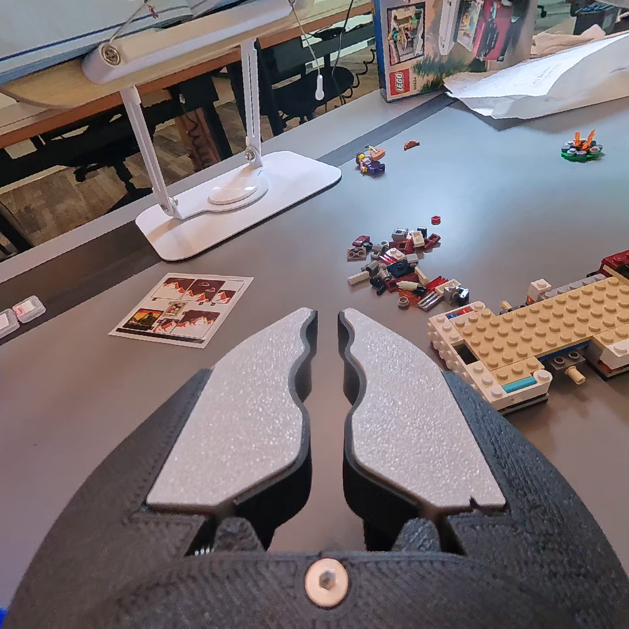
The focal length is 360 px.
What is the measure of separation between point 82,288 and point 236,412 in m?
0.364

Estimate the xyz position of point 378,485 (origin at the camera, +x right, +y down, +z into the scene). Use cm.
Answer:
(1.2, 3.2, 6.5)

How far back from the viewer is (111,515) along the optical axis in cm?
6.1

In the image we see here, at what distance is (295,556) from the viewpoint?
0.165 ft

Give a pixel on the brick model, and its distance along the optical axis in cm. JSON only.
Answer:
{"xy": [586, 326], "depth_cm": 18.0}

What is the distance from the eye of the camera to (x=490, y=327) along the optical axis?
0.194 m

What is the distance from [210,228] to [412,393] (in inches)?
14.02

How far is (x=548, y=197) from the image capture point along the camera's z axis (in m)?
0.307

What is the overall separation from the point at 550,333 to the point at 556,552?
0.157 meters

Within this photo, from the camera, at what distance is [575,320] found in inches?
7.23

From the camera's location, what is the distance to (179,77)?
1.404 m

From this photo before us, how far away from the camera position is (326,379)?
219mm

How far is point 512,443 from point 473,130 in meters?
0.470

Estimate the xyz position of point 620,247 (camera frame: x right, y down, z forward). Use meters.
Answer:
(0.213, -0.045, 0.243)

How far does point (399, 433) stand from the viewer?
0.075 meters
